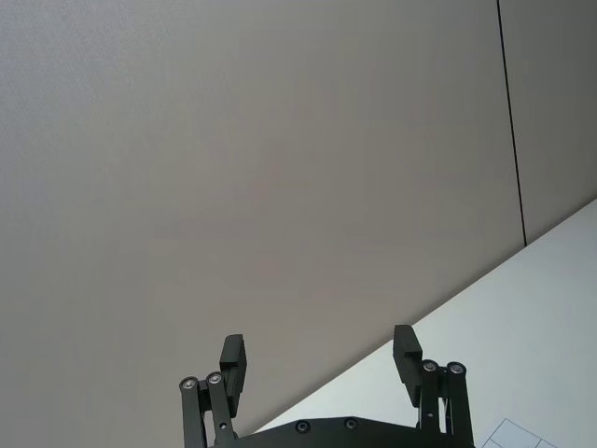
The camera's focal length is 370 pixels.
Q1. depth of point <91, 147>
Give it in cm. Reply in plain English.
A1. Point <91, 147> sits about 24.8 centimetres away.

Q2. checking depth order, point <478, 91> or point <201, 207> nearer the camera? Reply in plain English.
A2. Point <201, 207> is nearer the lens.

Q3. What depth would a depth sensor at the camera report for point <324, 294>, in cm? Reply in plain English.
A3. 38.2 centimetres.

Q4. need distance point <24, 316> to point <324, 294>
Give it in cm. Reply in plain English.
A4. Roughly 25.3 centimetres.

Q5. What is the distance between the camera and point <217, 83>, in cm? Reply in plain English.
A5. Its depth is about 28.0 centimetres.

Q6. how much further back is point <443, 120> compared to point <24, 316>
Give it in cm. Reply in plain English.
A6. The gap is 16.8 centimetres.

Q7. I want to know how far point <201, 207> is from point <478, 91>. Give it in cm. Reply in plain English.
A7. Straight line: 35.7 centimetres.

